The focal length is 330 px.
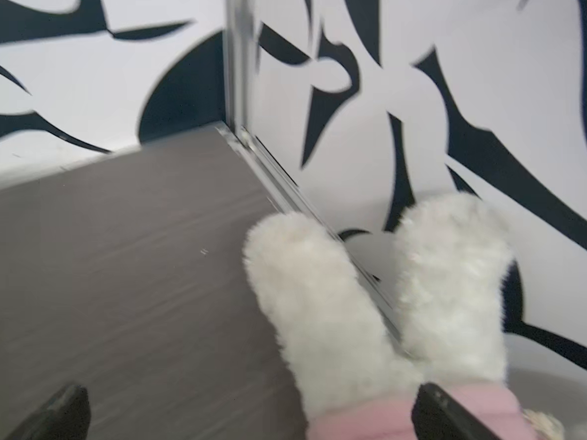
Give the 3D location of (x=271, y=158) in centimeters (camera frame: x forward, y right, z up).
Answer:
(46.9, -3.4, 8.2)

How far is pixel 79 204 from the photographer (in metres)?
0.349

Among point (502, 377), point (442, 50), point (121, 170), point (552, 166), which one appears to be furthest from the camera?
point (121, 170)

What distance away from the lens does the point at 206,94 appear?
467 mm

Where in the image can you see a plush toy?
(322,321)

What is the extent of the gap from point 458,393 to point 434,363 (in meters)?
0.017

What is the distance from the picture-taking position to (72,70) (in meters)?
0.351

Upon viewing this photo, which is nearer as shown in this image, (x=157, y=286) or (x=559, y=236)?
(x=559, y=236)

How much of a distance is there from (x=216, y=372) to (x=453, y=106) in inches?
10.13

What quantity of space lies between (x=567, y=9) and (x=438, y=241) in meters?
0.135

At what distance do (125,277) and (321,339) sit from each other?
7.73 inches

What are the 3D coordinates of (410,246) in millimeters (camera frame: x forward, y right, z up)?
(235, 78, -16)

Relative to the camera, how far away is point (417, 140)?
0.295 metres

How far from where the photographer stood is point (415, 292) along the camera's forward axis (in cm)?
22.0

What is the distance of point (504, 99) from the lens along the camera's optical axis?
23.0 centimetres

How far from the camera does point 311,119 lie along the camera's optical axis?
399mm

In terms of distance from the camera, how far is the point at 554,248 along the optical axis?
233 millimetres

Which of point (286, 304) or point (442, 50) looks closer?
point (286, 304)
